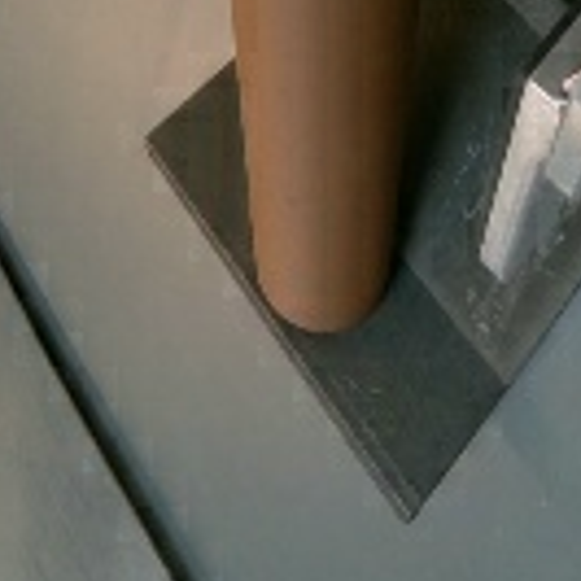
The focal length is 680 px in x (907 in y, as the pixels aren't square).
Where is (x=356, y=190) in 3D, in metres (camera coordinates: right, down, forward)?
(0.015, -0.017, 0.154)

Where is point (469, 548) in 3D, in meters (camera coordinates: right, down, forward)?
(0.056, 0.060, 0.217)

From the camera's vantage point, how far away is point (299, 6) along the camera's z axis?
0.119 m

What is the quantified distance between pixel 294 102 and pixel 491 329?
89 mm

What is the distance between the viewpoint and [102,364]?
30.9cm

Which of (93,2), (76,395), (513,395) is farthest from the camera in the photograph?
(76,395)

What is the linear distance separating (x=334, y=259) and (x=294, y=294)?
0.017m

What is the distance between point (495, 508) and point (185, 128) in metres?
0.131

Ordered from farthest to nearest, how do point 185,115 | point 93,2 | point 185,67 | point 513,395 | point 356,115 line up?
point 93,2, point 185,67, point 185,115, point 513,395, point 356,115

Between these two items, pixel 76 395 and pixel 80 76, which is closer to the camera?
pixel 80 76

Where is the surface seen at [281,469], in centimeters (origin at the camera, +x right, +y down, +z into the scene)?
(-0.3, 4.9, 25.7)

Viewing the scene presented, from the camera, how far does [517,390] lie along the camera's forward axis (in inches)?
7.87

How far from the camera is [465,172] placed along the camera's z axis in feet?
0.626

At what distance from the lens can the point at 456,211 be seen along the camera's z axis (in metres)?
0.194

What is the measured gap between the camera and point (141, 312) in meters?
0.289

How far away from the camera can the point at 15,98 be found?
0.318 metres

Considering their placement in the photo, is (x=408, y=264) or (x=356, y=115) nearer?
(x=356, y=115)

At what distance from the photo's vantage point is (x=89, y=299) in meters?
0.307

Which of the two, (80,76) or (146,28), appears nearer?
(146,28)

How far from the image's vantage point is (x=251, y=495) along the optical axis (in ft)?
0.881

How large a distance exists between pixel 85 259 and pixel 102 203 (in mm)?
24
